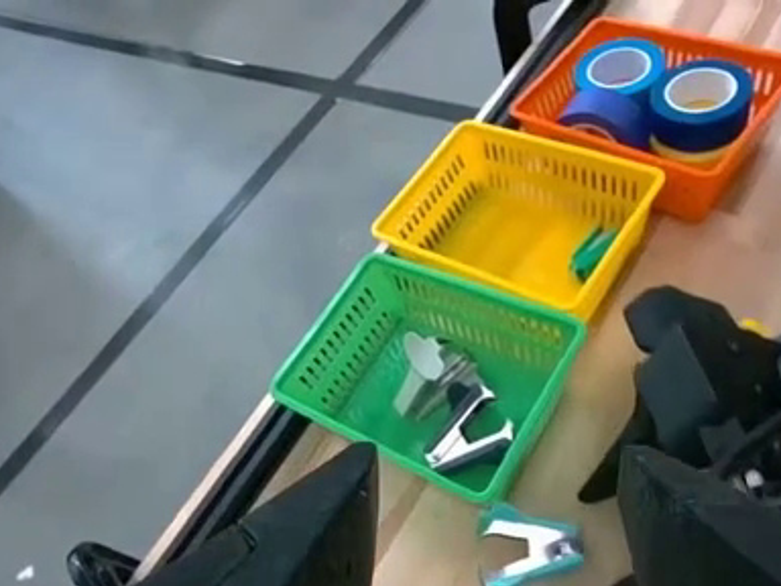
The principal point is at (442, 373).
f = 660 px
Relative to the point where the closed fingertips meet, find the position of the tape roll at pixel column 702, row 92 along the camera axes x forward, y left, z up. Give the answer in inches.
Answer: (12.3, -6.2, 7.8)
